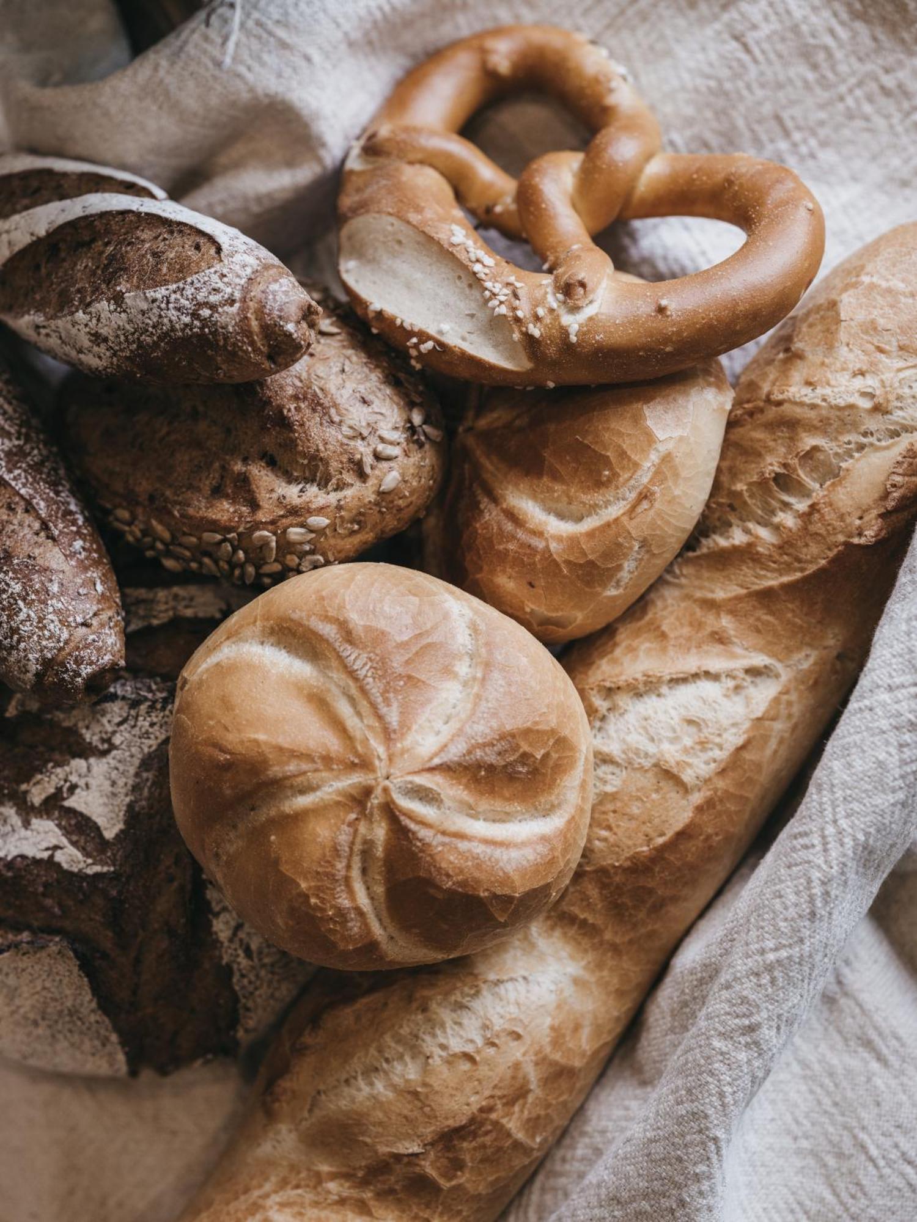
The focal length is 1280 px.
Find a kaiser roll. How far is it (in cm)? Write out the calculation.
Location: (379, 768)
Endpoints: (181, 680), (577, 853)
Size in the image = sqrt((577 - 181)^2 + (853 - 680)^2) = 432 px
Physical size: about 10.7 cm
Distance = focal length * physical size / size in the image = 1280 * 10.7 / 432 = 31.7 cm
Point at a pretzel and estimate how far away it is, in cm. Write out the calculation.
Location: (559, 223)
Endpoints: (342, 187), (812, 275)
Size in the image = sqrt((812 - 342)^2 + (275 - 187)^2) = 478 px
Physical size: about 13.3 cm
Distance = focal length * physical size / size in the image = 1280 * 13.3 / 478 = 35.6 cm
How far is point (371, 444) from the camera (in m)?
0.35
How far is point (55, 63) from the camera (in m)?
0.38
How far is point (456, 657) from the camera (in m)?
0.32
